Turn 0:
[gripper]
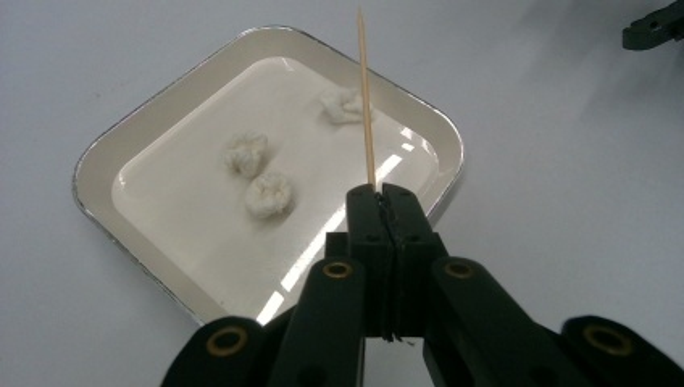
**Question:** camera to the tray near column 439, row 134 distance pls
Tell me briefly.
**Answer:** Close to 18.9 cm.

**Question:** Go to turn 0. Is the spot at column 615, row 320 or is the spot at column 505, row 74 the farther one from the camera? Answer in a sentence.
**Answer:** The spot at column 505, row 74 is further away.

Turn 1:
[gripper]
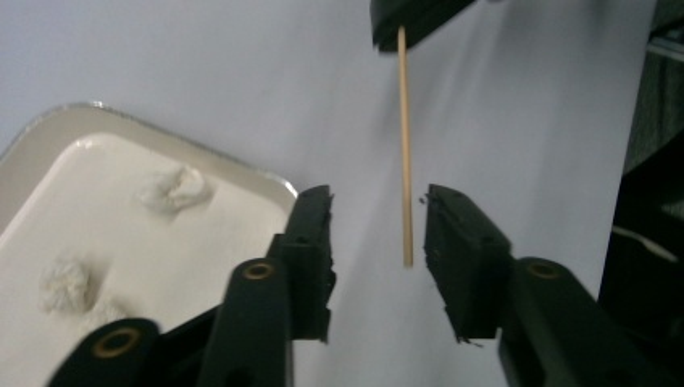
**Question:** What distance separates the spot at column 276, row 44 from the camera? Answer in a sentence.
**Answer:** It's about 20.1 cm away.

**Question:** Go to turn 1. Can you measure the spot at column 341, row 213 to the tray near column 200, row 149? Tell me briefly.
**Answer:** 7.2 cm

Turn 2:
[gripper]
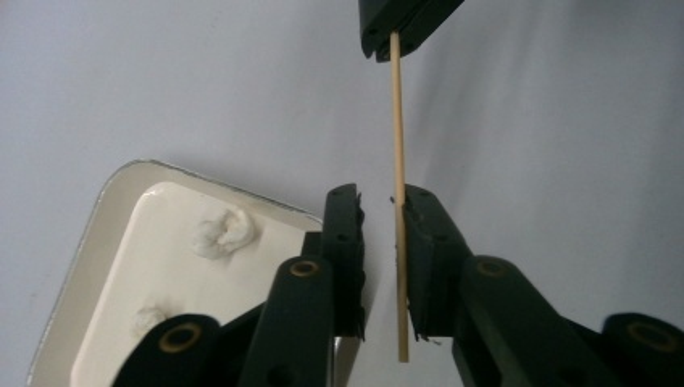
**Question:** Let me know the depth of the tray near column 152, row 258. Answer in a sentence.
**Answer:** It's 18.8 cm away.

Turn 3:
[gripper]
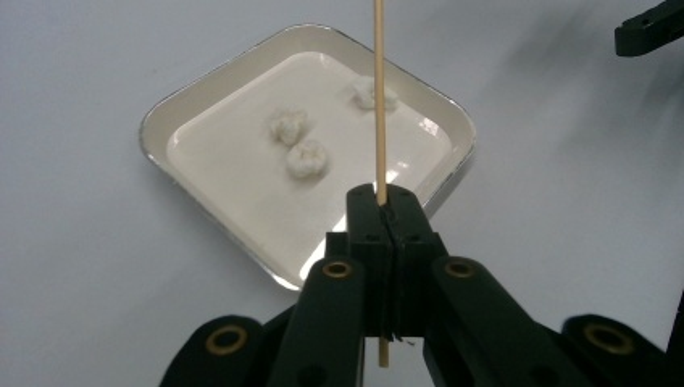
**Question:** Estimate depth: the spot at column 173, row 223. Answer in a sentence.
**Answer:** It's 18.0 cm away.

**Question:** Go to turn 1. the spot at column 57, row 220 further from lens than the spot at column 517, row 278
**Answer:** yes

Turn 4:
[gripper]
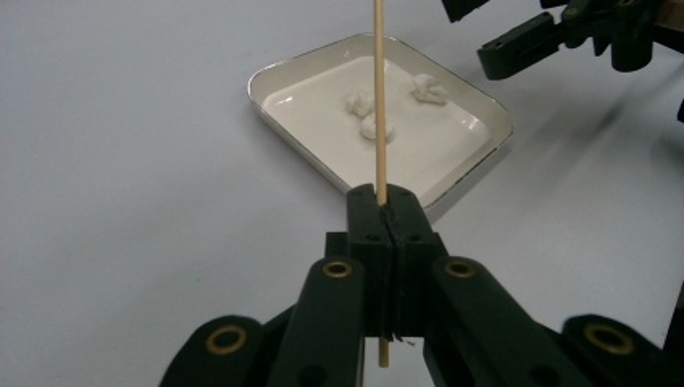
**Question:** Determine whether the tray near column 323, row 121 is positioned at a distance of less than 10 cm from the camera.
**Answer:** no

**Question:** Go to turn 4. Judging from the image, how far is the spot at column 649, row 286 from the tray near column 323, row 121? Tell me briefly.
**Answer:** Just about 22.3 cm.

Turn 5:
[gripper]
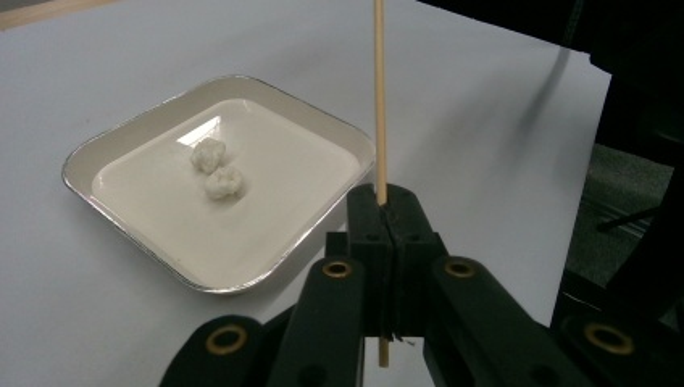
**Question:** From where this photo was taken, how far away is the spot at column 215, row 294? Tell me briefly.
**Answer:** Depth: 17.8 cm.

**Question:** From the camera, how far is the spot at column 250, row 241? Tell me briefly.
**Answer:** 20.0 cm from the camera.

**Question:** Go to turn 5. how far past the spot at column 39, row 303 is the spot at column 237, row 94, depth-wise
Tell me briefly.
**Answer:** Around 11.8 cm, I think.

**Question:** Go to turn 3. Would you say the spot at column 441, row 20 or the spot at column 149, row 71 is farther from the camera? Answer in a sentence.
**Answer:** The spot at column 441, row 20 sits farther back.

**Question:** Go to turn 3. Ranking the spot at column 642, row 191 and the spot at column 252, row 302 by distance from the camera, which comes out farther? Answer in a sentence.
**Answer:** My answer is the spot at column 642, row 191.

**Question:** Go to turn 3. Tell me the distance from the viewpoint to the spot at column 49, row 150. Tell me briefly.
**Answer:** 19.7 cm, roughly.

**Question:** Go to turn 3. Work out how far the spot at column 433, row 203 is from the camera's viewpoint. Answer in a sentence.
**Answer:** I'd estimate 20.0 cm.

